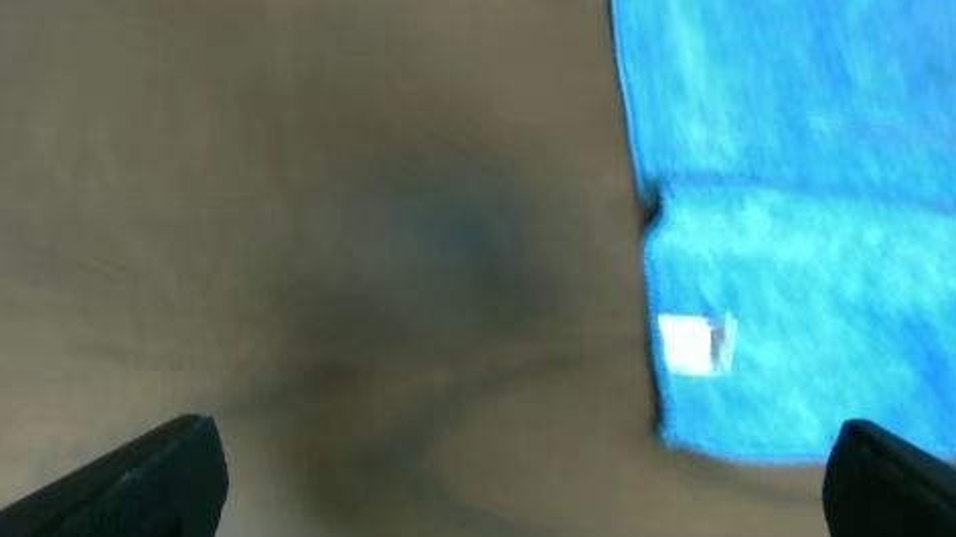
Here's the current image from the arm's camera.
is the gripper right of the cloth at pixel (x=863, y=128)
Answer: No
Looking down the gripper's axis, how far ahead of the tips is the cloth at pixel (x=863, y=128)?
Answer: ~0.268 m
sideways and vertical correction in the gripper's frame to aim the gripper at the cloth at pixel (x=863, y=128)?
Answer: 0.185 m to the right, 0.040 m down
